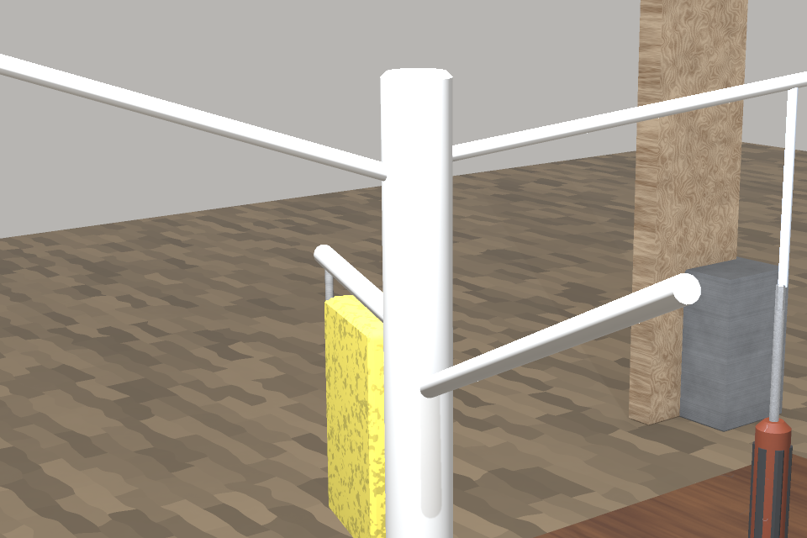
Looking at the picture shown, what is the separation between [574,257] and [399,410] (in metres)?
3.753

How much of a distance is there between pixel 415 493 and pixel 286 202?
462.1 centimetres

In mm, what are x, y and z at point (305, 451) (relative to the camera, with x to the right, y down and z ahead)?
(-180, 336, 2702)

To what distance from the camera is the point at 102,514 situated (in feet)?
7.956

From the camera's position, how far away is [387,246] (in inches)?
19.96

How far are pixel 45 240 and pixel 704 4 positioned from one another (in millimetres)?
2490

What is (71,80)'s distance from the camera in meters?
0.460

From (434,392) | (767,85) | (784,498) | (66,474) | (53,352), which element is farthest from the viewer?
(53,352)

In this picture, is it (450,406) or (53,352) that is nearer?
(450,406)

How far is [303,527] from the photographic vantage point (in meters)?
2.364

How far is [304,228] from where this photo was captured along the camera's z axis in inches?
184.09

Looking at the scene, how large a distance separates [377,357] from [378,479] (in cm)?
5.0

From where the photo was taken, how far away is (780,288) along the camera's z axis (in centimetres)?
56.6

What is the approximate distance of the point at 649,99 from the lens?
2.695m

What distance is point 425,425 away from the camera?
516mm

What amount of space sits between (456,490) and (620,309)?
7.153ft

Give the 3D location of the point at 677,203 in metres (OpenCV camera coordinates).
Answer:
(0.512, -0.123, 2.754)

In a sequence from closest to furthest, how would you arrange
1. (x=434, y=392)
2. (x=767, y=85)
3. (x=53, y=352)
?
1. (x=434, y=392)
2. (x=767, y=85)
3. (x=53, y=352)

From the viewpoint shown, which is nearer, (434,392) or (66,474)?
(434,392)

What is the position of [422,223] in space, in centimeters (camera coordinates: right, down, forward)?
(0.6, -1.6, 49.9)

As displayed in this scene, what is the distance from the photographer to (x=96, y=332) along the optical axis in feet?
11.493

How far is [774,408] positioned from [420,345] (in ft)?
0.516

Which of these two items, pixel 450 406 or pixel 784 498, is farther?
pixel 784 498
